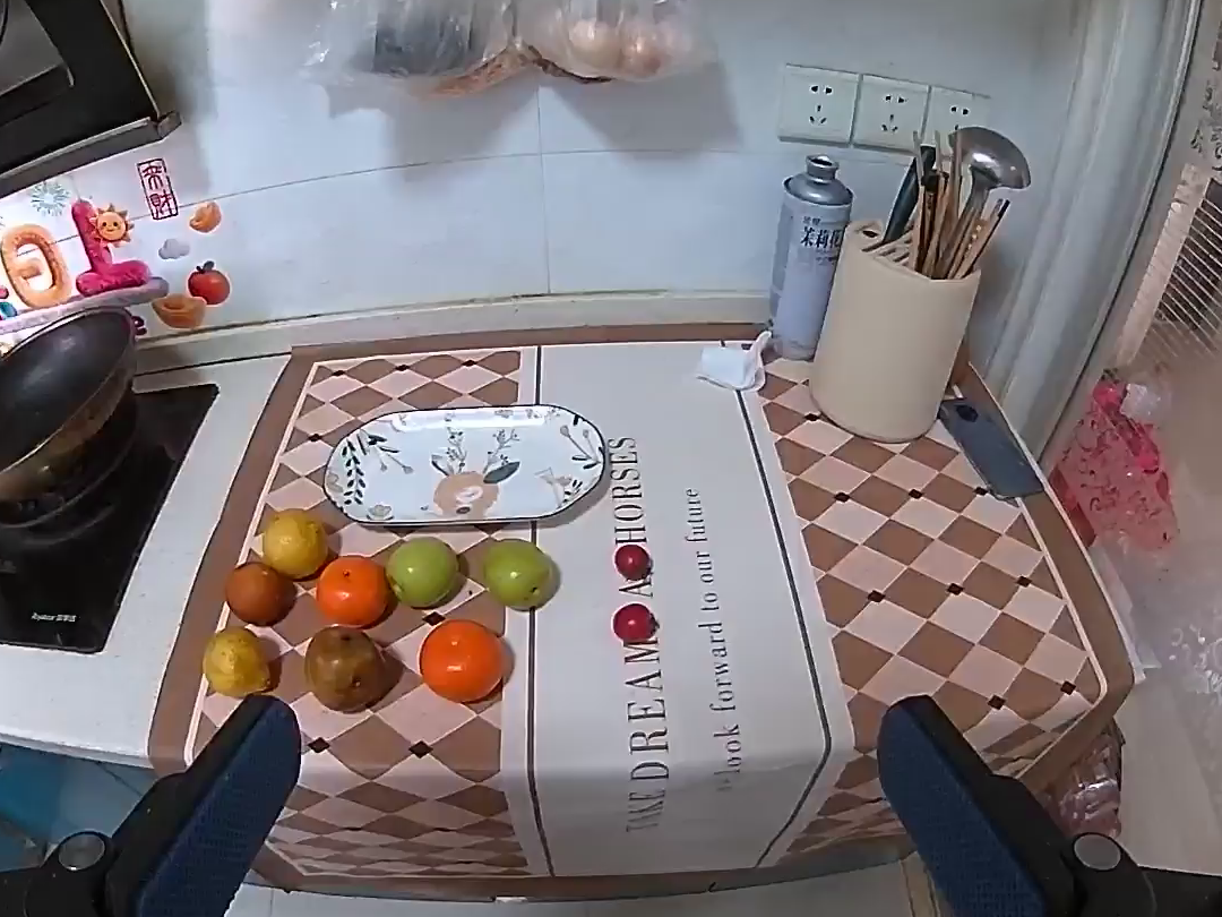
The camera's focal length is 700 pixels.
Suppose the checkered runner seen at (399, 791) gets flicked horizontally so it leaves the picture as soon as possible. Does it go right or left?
left
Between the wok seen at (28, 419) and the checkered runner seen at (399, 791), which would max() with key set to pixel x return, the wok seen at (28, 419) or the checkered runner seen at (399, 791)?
the checkered runner
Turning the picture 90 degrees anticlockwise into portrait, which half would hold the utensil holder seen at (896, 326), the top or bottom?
top
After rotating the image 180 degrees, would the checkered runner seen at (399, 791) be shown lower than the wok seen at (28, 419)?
no
